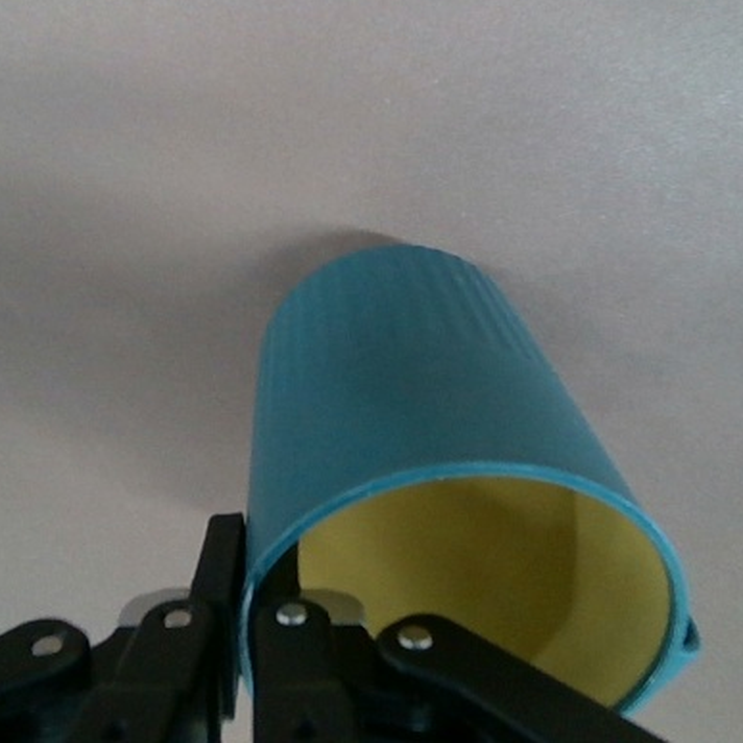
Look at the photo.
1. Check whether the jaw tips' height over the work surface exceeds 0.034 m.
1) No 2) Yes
2
